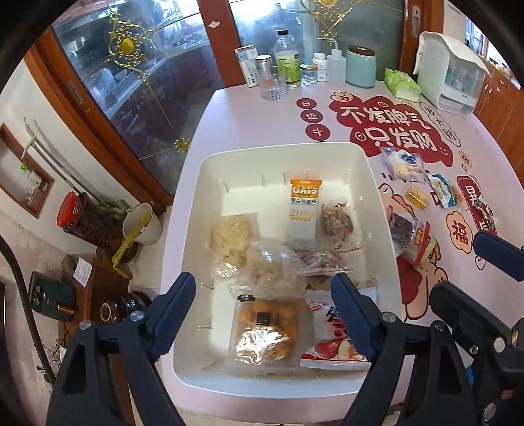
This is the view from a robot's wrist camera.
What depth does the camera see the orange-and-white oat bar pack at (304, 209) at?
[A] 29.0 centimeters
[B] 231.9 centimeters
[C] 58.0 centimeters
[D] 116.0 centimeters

[A] 29.0 centimeters

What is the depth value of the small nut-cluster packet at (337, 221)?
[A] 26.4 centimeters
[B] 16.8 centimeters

[A] 26.4 centimeters

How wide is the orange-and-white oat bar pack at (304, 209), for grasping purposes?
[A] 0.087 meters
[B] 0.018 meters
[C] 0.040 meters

[C] 0.040 meters

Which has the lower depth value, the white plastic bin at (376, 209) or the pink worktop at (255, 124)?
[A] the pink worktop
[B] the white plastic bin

[B] the white plastic bin

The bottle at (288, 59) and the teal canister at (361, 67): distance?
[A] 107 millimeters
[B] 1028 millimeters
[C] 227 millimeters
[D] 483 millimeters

[C] 227 millimeters

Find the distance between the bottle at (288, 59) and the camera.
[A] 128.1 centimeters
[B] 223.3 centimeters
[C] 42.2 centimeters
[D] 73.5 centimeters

[C] 42.2 centimeters

